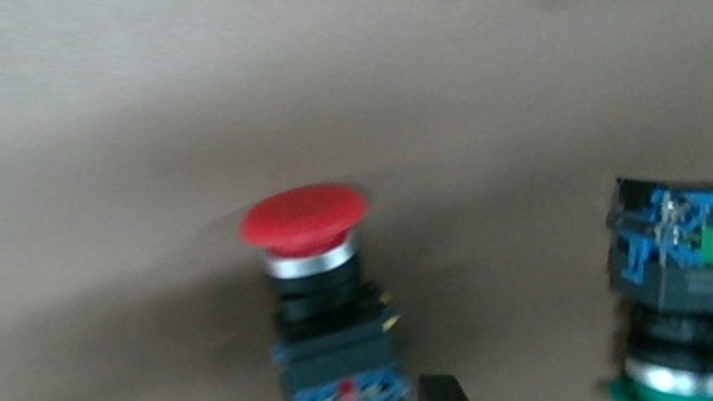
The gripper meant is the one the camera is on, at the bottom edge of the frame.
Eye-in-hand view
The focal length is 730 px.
Query: How far must the arm move sideways so the gripper is aligned with the red button at x=305, y=219? Tell me briefly.
Result: For the red button at x=305, y=219: 2.7 centimeters right.
Query: From the camera's perspective on the wrist, up or down to point at the red button at x=305, y=219? Tell me briefly.
Result: Up, as the camera sees it.
Query: Depth to the red button at x=305, y=219, please. Tell me briefly.
Result: Around 21.8 centimeters.
